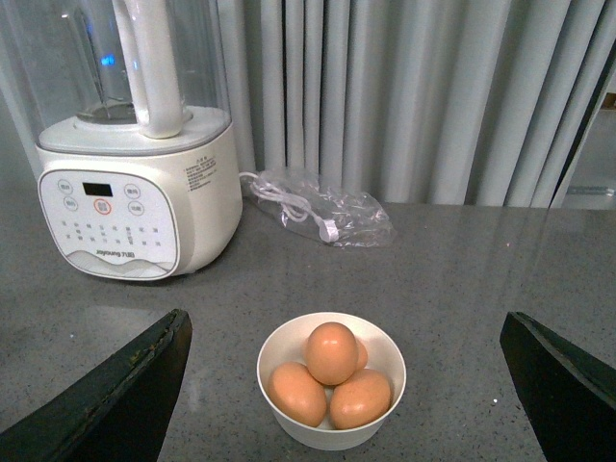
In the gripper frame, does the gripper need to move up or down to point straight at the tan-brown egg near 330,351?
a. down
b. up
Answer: a
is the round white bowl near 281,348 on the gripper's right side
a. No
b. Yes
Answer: a
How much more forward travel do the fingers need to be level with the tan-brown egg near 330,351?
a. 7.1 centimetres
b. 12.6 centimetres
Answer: b
